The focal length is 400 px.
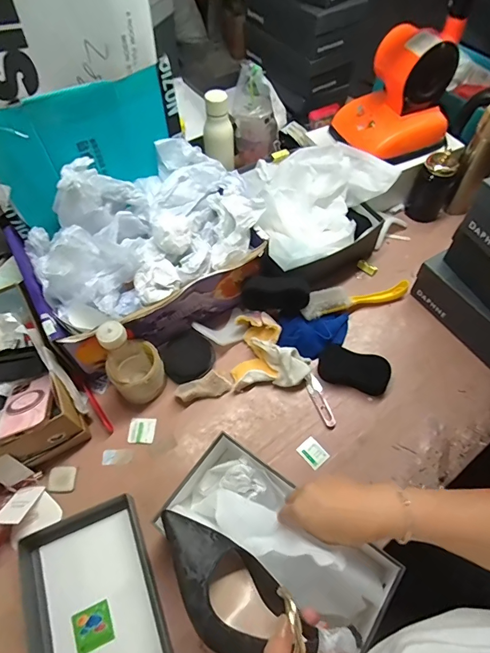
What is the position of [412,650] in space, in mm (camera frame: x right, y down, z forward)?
(155, 299, 363)

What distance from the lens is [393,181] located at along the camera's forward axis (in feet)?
2.669

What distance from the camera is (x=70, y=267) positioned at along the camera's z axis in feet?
2.125

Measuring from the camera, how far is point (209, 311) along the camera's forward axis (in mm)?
771

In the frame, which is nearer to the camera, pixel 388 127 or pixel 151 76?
pixel 151 76

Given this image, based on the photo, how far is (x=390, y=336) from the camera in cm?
77.1

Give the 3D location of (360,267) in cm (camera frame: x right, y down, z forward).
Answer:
(24.8, -12.6, 85.5)

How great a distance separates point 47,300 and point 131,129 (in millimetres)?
335

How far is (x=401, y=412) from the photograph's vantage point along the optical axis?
0.684 meters

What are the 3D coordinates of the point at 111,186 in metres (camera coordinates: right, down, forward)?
(-0.238, -0.248, 0.709)

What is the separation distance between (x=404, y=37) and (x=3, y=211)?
0.819 meters

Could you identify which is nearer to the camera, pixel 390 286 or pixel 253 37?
pixel 390 286

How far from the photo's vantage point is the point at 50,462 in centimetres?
65.1

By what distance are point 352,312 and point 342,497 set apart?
1.486 ft

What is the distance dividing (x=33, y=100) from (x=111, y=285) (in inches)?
11.81

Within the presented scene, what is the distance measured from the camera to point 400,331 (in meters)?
0.772

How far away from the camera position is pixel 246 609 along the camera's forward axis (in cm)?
38.9

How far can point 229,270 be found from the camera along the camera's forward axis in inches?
27.49

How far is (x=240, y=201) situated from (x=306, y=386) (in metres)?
0.356

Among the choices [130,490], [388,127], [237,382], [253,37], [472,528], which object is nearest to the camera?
[472,528]

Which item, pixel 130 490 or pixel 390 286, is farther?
pixel 390 286

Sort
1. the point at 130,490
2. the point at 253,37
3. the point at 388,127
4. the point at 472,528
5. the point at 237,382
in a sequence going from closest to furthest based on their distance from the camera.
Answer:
the point at 472,528 → the point at 130,490 → the point at 237,382 → the point at 388,127 → the point at 253,37

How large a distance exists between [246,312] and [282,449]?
267mm
